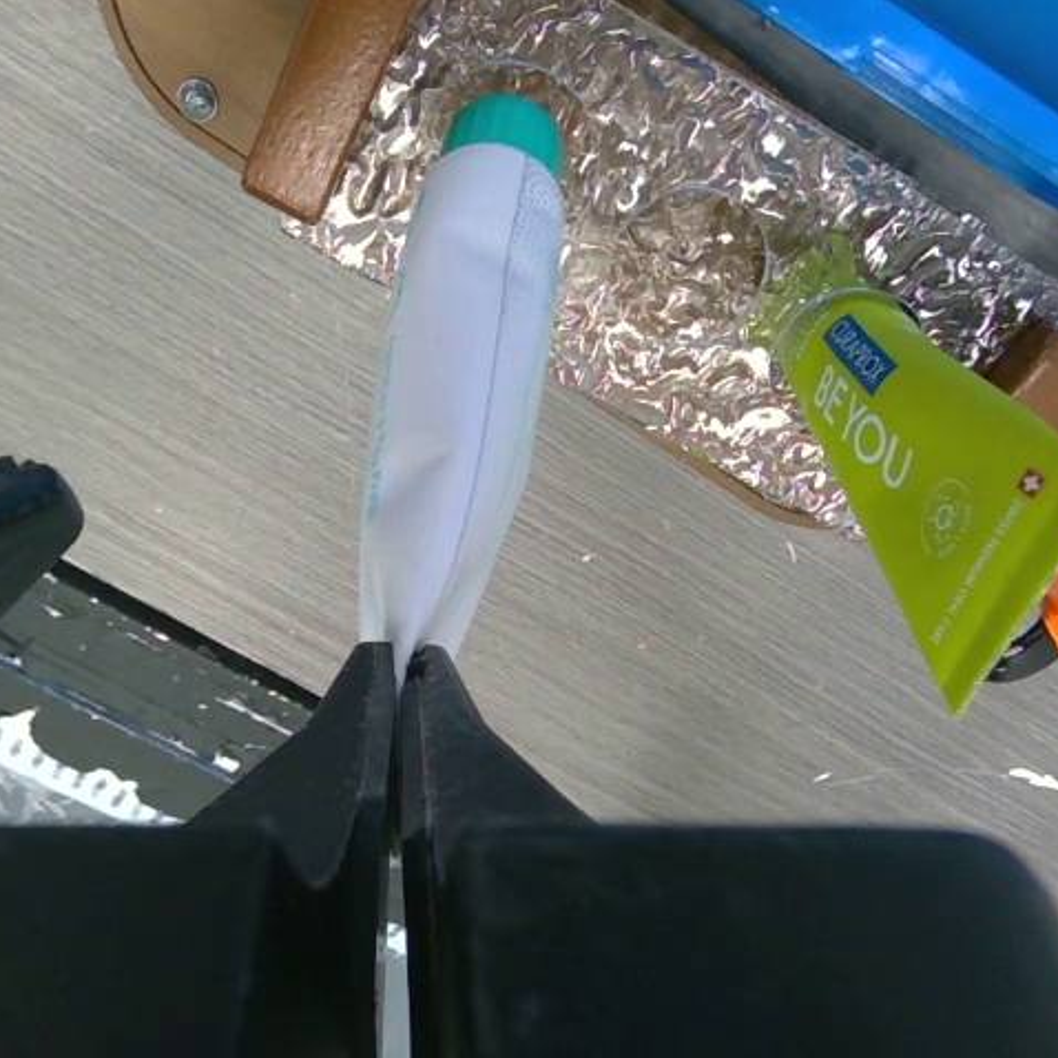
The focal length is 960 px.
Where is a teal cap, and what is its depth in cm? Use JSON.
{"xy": [507, 131], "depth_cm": 19.7}
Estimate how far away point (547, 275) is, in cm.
18.6
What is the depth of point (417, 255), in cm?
18.2
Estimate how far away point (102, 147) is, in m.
0.31
